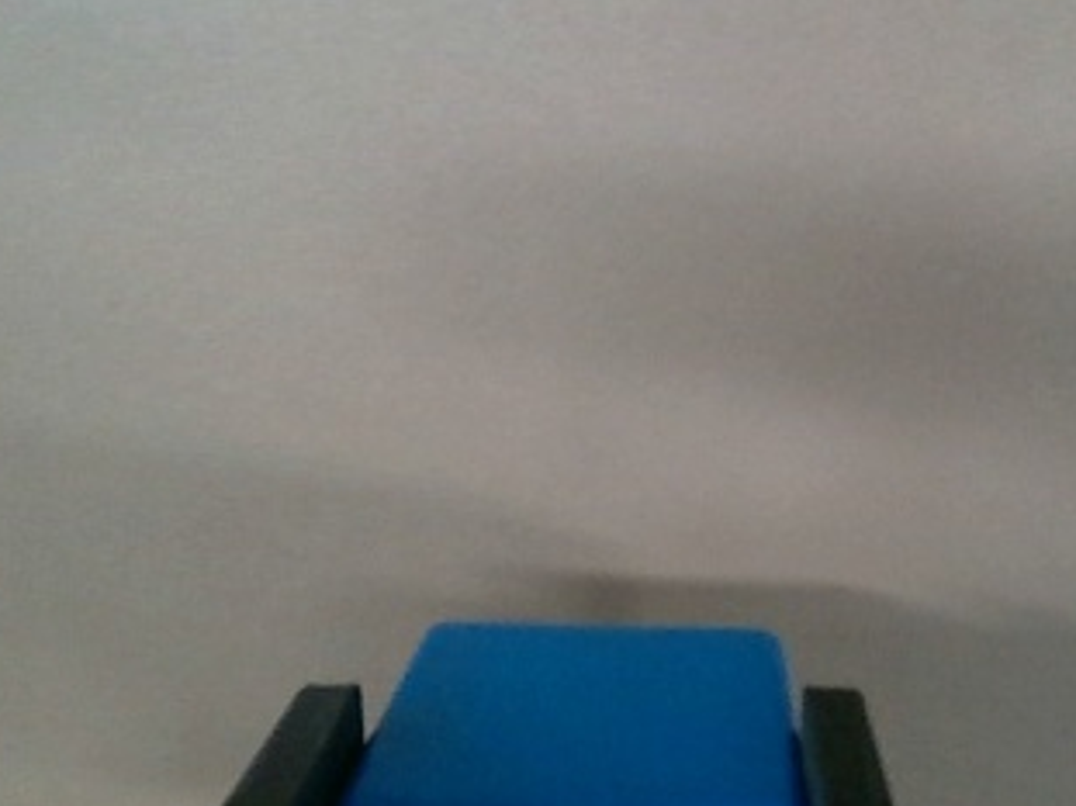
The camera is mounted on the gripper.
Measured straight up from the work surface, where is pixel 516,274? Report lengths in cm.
It's 0.0 cm up.
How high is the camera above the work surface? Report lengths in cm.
It's 20.6 cm up.
